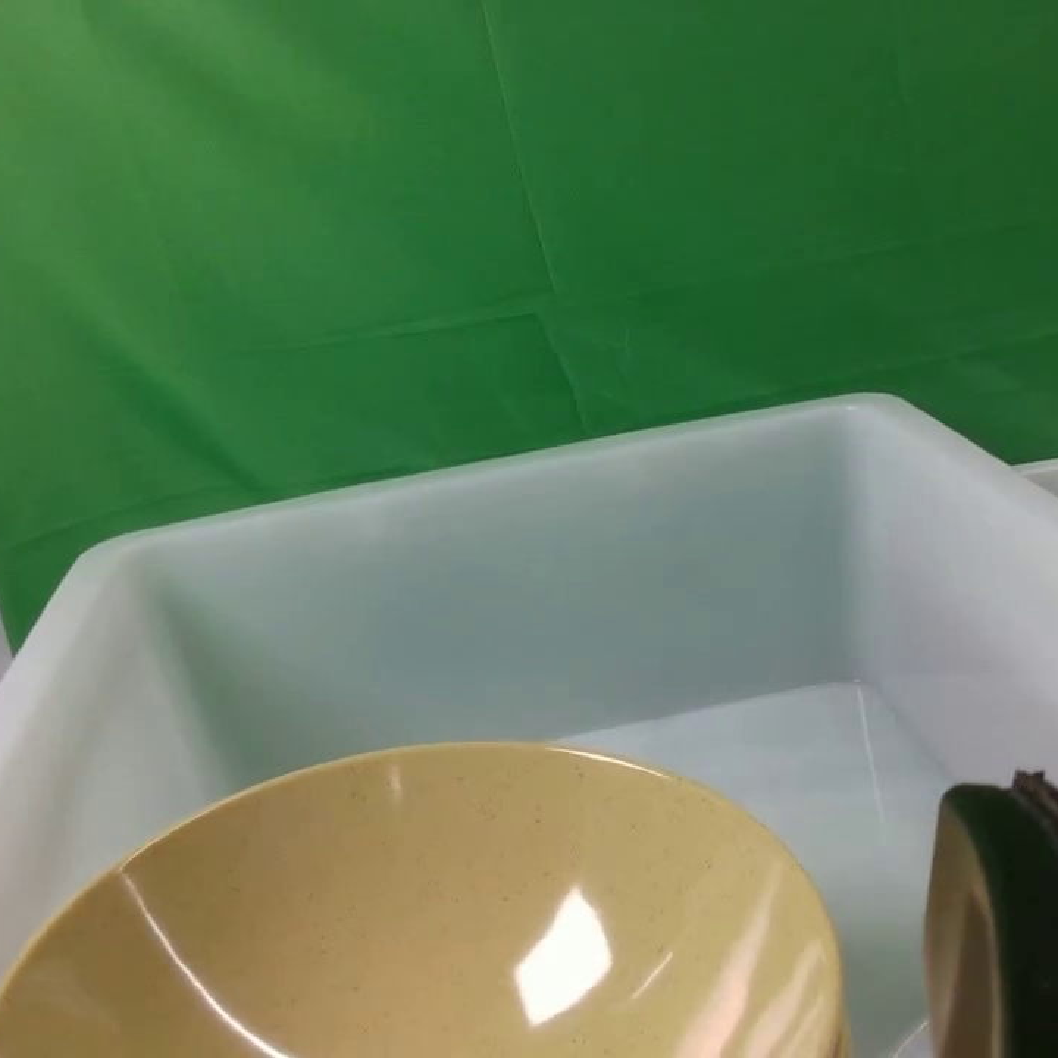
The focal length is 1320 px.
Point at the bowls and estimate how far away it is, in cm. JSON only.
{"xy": [428, 910], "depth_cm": 43.3}
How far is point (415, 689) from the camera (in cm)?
69.3
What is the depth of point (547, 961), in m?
0.422
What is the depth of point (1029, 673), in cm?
49.7
